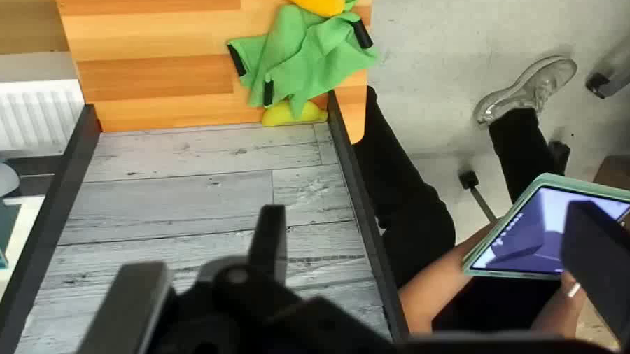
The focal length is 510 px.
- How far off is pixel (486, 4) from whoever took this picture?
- Pixel (486, 4) sits about 128.4cm away.
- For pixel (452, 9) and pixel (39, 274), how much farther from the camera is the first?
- I'd say 77.8cm.
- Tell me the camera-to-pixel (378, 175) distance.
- That's 95.0cm.
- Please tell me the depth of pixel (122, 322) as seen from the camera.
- Pixel (122, 322) sits about 9.9cm away.
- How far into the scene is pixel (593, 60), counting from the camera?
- Looks like 141.0cm.
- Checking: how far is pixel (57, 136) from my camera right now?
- Close to 75.0cm.
